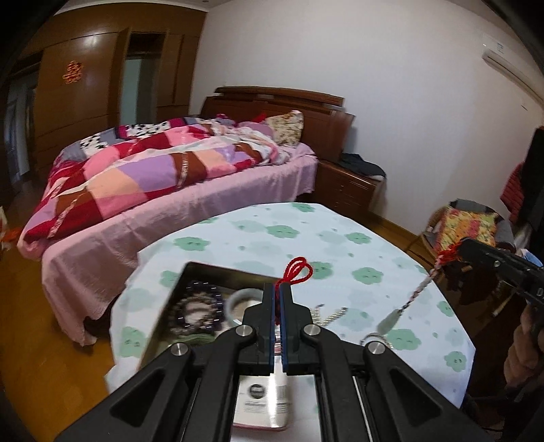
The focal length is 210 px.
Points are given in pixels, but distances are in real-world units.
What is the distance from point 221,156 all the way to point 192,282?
0.971 meters

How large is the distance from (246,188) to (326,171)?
2.729ft

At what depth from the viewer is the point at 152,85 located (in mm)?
2154

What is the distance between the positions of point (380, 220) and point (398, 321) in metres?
1.798

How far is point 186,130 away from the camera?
1162mm

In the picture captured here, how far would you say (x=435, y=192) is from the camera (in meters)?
1.431

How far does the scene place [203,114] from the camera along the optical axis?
7.861 feet

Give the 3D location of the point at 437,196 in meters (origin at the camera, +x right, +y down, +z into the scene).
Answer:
(1.458, -0.338, 1.426)

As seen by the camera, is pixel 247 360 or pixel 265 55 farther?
pixel 265 55

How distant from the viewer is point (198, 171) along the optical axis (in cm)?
92.5

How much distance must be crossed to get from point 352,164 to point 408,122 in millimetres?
688

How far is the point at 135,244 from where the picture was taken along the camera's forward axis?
0.679 m

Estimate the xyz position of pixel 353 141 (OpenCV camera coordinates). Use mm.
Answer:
(745, -875, 1735)

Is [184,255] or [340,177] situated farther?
[340,177]

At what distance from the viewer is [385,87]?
4.322 ft

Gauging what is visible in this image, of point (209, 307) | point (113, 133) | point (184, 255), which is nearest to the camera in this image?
point (209, 307)

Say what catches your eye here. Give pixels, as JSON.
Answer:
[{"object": "red cord", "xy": [298, 270]}]

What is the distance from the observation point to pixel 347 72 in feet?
4.718
